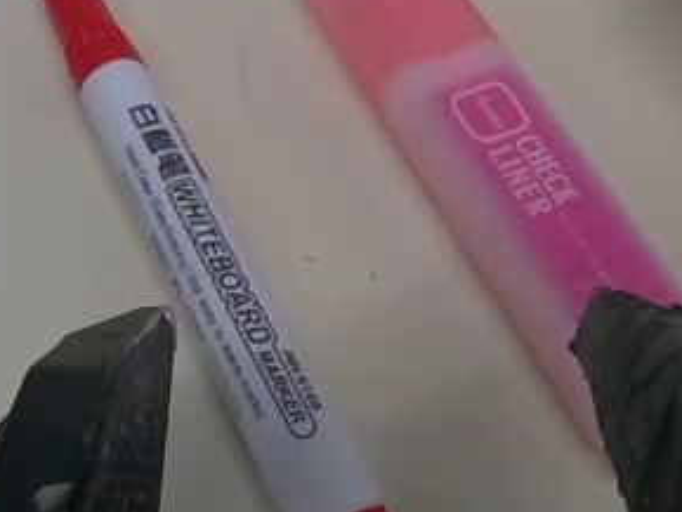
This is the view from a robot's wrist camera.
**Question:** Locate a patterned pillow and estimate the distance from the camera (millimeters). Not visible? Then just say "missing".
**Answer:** missing

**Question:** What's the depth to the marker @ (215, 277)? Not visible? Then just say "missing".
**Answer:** Roughly 136 millimetres

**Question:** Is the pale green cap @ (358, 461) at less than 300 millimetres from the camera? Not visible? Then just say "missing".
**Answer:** missing

